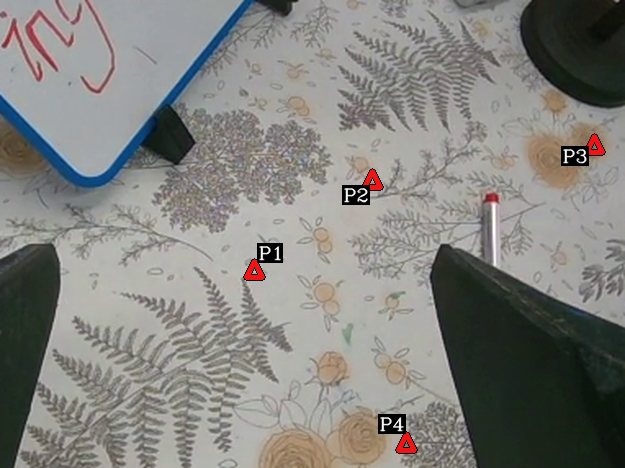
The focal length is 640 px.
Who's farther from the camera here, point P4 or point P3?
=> point P3
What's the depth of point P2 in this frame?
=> ~16.8 inches
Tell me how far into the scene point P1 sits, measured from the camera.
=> ~14.9 inches
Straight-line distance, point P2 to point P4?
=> ~6.4 inches
